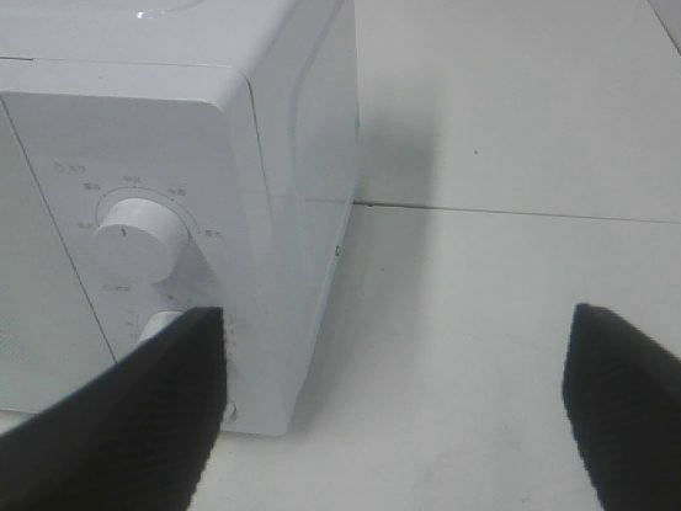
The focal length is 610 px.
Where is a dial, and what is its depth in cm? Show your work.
Location: (142, 238)
Edge pixels: (101, 220), (177, 264)
Size in the image = √((177 - 101)² + (264 - 220)²) = 88 px
Physical size ≈ 3.6 cm
Depth = focal length × physical size / size in the image = 610 × 3.6 / 88 = 25.0 cm
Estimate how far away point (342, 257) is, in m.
0.532
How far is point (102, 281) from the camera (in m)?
0.310
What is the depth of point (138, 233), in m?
0.264
